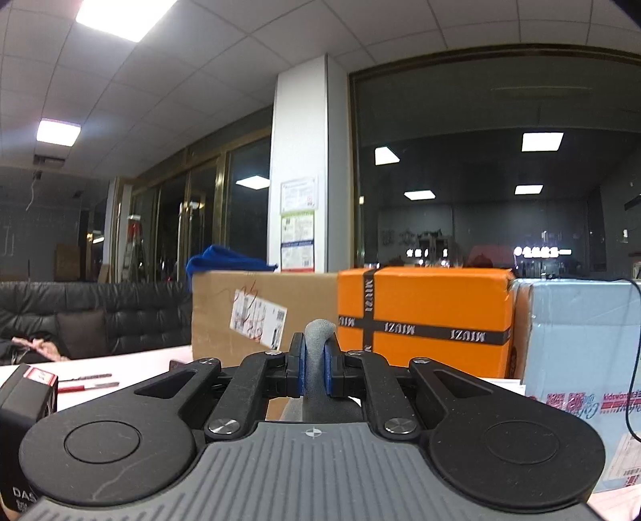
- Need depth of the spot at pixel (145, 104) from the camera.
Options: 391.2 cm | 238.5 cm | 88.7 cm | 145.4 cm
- 238.5 cm
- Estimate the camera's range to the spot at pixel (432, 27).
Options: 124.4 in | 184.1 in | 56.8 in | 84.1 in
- 56.8 in
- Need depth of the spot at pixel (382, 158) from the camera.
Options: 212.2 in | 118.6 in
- 118.6 in
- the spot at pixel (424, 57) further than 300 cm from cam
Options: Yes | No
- No
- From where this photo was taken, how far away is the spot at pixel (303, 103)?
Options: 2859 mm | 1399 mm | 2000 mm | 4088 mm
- 2000 mm
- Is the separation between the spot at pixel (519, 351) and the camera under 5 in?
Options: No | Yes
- No
